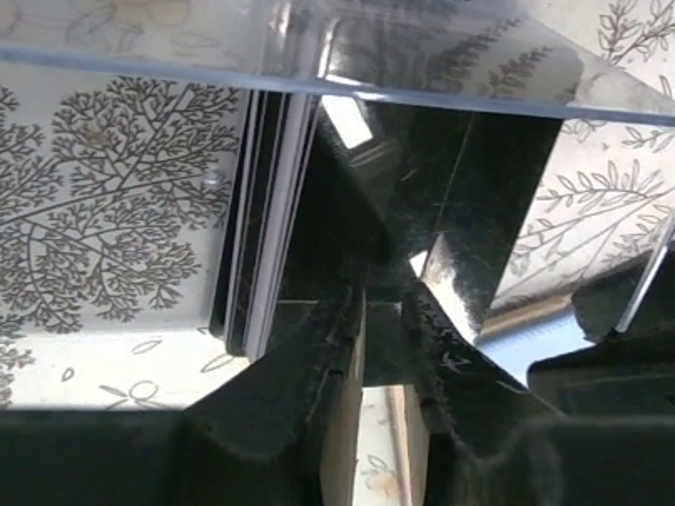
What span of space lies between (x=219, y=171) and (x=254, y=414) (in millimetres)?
90

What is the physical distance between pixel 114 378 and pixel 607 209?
0.142 meters

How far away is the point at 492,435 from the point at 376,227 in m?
0.083

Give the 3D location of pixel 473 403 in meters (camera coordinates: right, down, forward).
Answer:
(0.016, 0.017, 0.082)

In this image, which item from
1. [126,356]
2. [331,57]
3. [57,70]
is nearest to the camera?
[331,57]

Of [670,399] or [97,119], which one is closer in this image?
[670,399]

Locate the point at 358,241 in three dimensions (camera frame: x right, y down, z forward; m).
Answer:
(0.005, -0.003, 0.153)

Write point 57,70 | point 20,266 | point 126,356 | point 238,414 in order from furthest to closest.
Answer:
point 126,356 > point 20,266 > point 57,70 > point 238,414

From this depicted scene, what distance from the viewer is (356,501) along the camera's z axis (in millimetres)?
249

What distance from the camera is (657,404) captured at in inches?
4.33

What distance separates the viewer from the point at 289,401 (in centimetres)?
8.5

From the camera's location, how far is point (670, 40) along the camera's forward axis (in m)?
0.175

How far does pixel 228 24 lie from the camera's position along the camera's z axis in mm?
115

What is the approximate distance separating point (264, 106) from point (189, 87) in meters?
0.016

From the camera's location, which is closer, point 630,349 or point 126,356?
point 630,349

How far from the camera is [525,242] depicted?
0.662 feet

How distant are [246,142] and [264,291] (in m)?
0.033

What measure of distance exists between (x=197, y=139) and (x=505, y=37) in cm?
6.8

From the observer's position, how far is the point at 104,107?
145mm

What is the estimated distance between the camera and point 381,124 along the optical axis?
0.452 ft

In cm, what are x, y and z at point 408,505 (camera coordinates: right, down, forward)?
(2.6, 8.9, 26.0)

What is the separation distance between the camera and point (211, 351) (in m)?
0.191

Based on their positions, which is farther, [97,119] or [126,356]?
[126,356]
